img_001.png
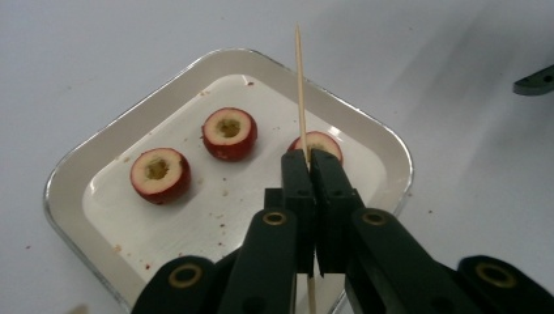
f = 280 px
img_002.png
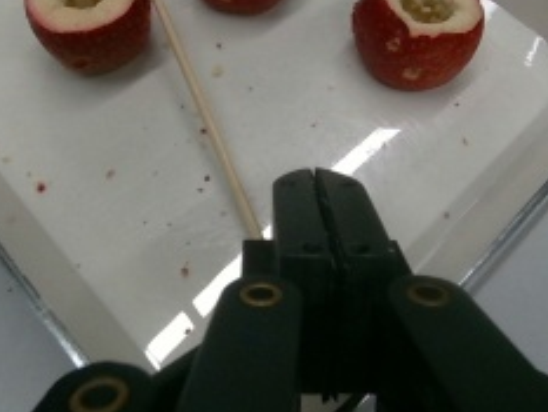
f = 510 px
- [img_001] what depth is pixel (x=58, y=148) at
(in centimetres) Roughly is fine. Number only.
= 17
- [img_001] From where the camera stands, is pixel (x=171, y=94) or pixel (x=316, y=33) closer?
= pixel (x=171, y=94)
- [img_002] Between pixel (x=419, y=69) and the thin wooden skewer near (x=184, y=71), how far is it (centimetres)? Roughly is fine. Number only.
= 6
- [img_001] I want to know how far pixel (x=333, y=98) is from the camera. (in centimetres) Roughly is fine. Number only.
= 17
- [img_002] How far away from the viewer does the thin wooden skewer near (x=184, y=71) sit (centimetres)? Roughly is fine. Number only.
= 13
